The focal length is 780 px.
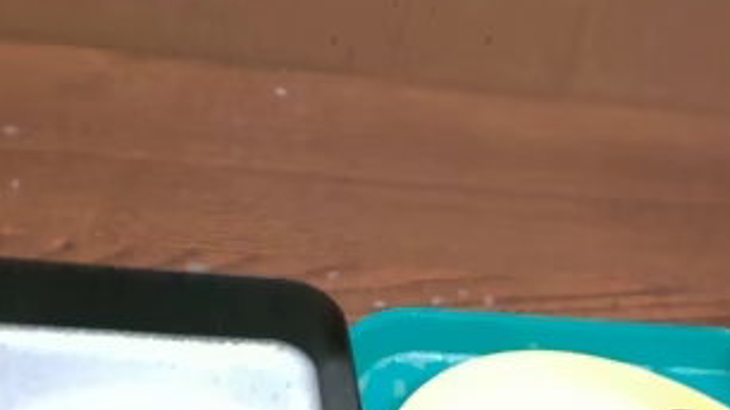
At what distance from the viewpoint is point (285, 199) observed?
0.453 m

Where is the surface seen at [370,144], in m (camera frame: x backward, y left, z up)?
(-0.533, -0.002, 0.042)

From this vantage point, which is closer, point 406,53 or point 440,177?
point 440,177

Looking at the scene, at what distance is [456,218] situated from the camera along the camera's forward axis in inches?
18.60

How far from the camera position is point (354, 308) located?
1.253ft

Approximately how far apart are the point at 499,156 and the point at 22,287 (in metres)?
0.350

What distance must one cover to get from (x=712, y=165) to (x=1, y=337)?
1.679 feet

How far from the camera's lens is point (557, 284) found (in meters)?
0.435

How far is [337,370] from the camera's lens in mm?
310

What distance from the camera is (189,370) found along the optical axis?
12.37 inches

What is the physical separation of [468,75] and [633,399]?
359 millimetres

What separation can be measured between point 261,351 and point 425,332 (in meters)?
0.078

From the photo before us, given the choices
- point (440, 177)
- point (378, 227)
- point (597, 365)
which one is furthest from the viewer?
point (440, 177)

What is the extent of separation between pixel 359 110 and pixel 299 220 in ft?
0.530

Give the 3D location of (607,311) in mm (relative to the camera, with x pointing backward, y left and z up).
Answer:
(-424, -124, -55)

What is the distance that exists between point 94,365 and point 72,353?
0.011 m

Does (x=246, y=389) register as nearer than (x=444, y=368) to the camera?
Yes

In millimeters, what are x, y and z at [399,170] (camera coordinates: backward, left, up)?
(-507, -21, 23)

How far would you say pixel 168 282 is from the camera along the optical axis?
0.311m

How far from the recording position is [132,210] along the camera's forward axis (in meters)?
0.413

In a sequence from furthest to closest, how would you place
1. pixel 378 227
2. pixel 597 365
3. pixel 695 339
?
pixel 378 227 > pixel 695 339 > pixel 597 365

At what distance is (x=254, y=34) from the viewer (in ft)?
1.975
